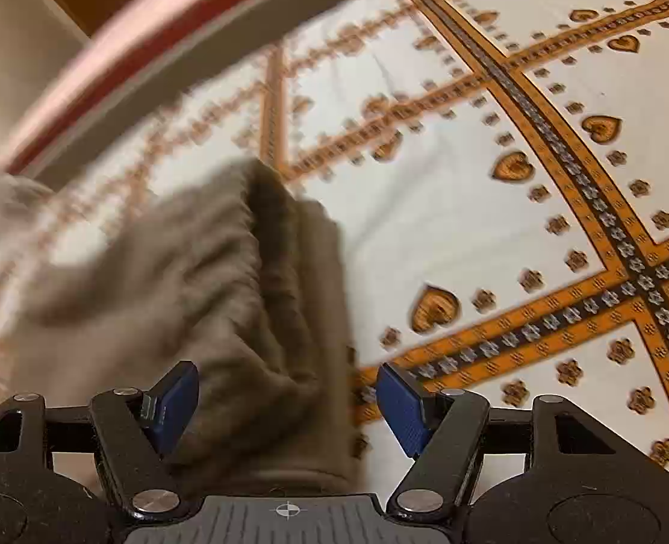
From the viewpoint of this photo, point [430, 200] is 257mm away.
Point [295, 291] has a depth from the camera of 217mm.
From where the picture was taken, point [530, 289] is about 196mm away.
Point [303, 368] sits 196mm from the camera.
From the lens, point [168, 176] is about 468mm away.
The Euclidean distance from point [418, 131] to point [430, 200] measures 68mm.
